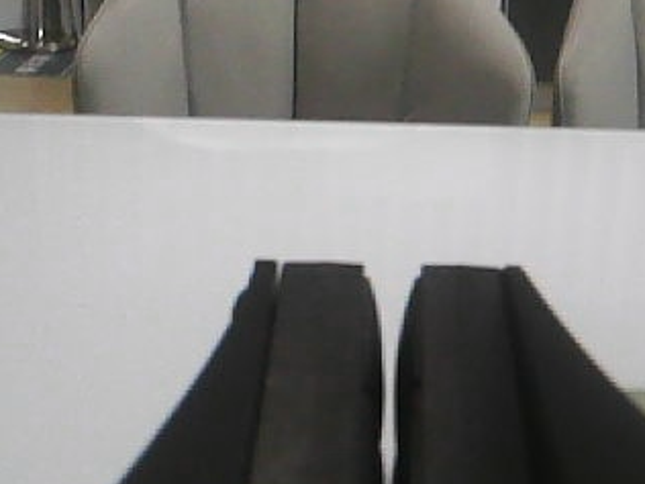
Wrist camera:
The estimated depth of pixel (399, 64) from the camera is 114 cm.
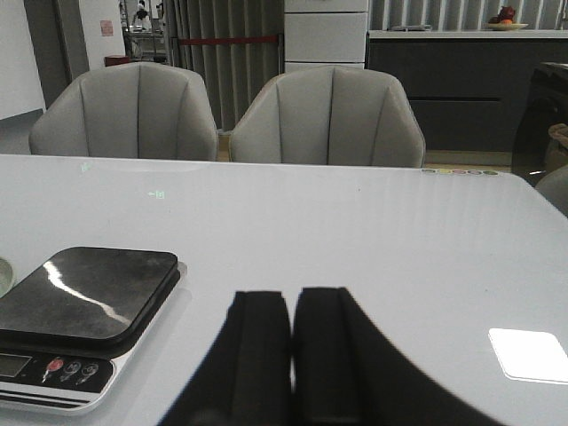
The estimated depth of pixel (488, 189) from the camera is 76 cm.
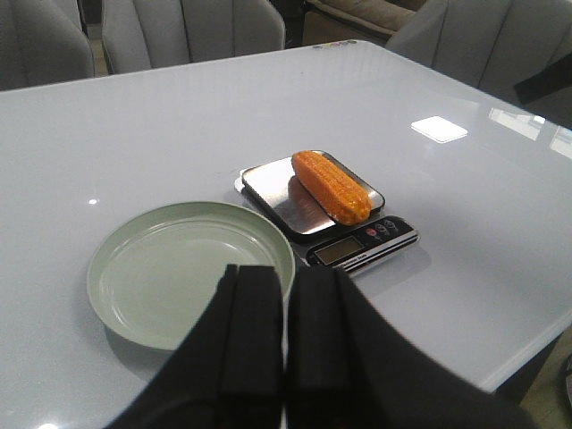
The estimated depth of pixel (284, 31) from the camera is 122 cm.
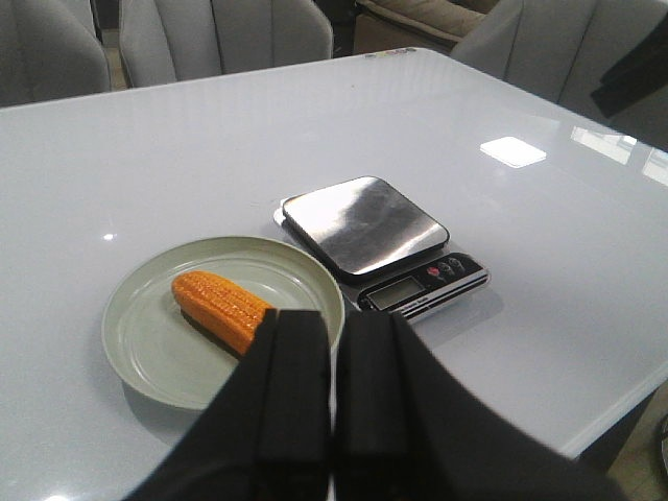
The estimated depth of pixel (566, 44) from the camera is 109 cm.
